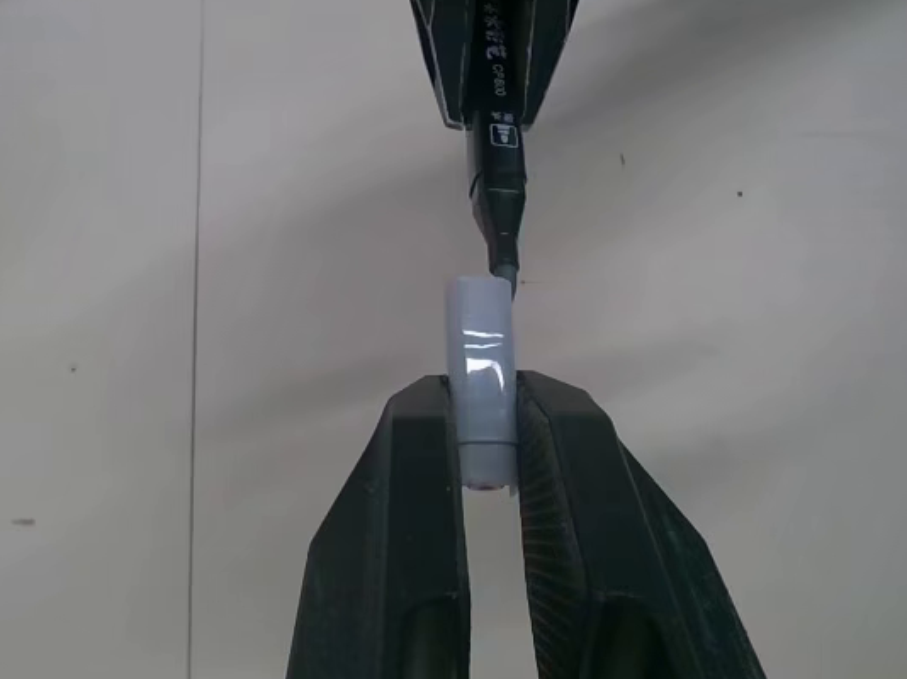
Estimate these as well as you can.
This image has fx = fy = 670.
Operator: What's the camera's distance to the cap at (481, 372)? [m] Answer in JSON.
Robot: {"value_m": 0.095}
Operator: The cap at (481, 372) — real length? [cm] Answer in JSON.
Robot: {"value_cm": 3.1}
